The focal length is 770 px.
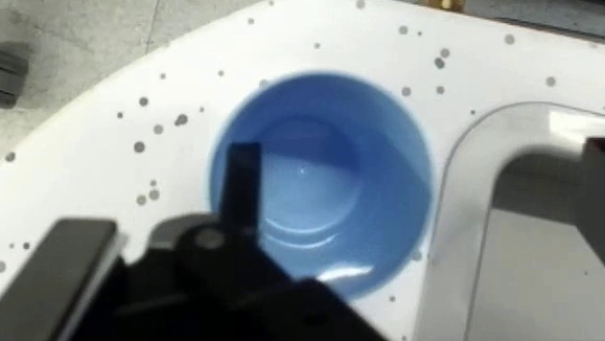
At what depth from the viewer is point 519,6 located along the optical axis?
31.34 inches

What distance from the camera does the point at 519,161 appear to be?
24.2cm

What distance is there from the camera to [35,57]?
756 millimetres

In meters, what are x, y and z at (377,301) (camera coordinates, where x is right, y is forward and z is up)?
(0.023, 0.238, -0.039)

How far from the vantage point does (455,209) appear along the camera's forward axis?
0.237 metres

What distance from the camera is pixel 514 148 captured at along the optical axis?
9.28 inches

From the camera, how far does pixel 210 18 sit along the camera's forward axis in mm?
771

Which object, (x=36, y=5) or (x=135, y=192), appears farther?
(x=36, y=5)

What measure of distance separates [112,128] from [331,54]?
0.227ft

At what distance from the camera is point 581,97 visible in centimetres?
23.7

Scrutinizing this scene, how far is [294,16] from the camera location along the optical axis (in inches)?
8.95

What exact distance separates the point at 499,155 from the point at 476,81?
24mm

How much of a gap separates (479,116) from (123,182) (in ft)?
0.360

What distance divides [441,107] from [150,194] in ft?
0.303

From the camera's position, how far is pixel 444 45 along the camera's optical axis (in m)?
0.233

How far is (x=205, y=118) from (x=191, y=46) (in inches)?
0.87

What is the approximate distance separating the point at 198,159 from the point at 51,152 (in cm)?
4.2

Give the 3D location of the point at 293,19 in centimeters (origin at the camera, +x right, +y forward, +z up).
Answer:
(-0.3, 22.8, 4.6)

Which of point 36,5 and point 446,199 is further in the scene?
point 36,5

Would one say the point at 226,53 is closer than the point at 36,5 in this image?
Yes

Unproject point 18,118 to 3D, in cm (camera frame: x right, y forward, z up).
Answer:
(-27.8, 74.9, 5.1)
